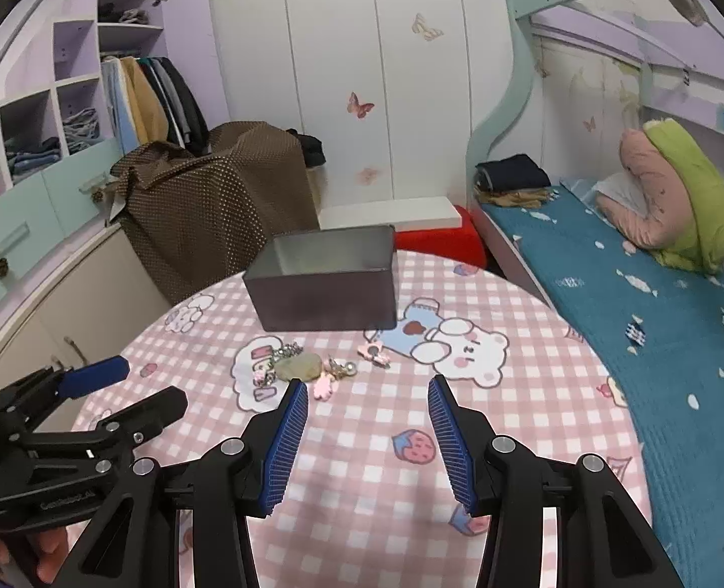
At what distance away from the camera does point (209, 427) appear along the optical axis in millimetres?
230

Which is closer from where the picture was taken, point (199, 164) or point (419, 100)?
point (199, 164)

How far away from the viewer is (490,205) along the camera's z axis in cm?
126.1

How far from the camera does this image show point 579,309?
0.673 metres

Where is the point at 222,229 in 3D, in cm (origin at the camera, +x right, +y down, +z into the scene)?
(-37.9, -18.1, 77.8)

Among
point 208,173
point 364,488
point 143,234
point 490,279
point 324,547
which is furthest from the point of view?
point 143,234

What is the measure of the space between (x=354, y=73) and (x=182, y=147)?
82.7 cm

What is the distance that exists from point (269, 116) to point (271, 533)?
5.217ft

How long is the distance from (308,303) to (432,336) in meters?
0.122

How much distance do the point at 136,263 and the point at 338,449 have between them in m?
1.017

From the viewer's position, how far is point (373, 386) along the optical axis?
9.84 inches

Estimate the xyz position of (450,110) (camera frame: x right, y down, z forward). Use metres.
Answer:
(0.417, -0.885, 1.263)

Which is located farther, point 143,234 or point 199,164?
point 143,234

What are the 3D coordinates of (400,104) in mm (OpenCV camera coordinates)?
(176, -895, 1269)

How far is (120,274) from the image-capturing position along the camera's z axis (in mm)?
774

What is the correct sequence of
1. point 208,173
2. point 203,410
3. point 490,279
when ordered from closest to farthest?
point 203,410
point 490,279
point 208,173

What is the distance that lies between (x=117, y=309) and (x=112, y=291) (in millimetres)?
58

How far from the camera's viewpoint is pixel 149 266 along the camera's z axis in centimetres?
90.3

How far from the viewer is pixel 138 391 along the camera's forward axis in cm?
27.0

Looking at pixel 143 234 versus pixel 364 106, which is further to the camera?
pixel 364 106

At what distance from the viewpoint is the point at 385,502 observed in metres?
0.168

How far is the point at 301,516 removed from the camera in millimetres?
165

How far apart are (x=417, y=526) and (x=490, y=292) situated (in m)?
0.254
